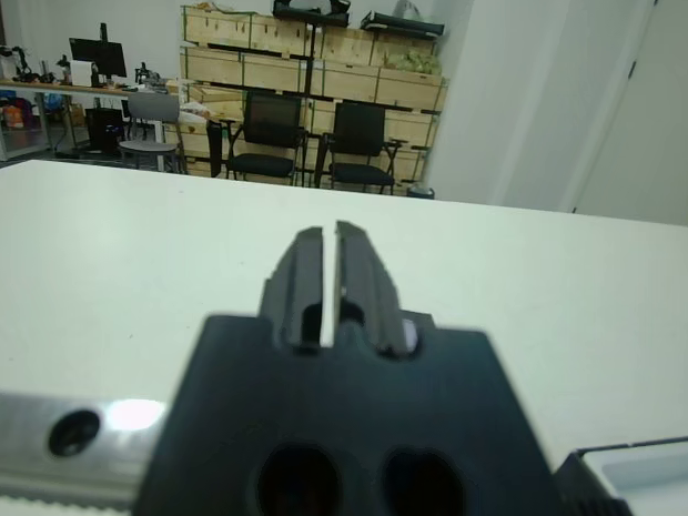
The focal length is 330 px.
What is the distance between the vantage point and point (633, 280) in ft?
1.458

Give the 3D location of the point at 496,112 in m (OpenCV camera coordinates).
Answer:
(1.206, -1.153, 2.682)

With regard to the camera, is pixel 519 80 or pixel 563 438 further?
pixel 519 80

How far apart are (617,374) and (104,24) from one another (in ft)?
14.224

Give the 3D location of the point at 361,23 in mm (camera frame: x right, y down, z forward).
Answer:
(133, -1844, 2603)

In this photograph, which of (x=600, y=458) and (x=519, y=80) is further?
(x=519, y=80)

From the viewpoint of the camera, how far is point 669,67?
214.5 cm

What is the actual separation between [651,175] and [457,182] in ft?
4.124

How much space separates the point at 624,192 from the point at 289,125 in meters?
2.496

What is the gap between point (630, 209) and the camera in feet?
7.772

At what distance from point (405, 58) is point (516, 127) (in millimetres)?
1051

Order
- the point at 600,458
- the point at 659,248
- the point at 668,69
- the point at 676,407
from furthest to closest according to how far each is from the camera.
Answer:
the point at 668,69
the point at 659,248
the point at 676,407
the point at 600,458

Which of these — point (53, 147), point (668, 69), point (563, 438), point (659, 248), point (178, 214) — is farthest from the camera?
point (53, 147)

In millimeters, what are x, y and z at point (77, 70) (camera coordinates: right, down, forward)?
(-2353, -1659, 2728)

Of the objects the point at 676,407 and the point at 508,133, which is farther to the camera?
the point at 508,133

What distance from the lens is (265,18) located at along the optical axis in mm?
2507

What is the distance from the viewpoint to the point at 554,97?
259.2 centimetres

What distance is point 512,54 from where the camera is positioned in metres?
2.517

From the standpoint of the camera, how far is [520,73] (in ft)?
8.403

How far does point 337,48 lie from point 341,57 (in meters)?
0.067

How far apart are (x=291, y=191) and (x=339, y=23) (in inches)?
98.54

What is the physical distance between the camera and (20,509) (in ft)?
0.381

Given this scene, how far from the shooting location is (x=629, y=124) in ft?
7.957
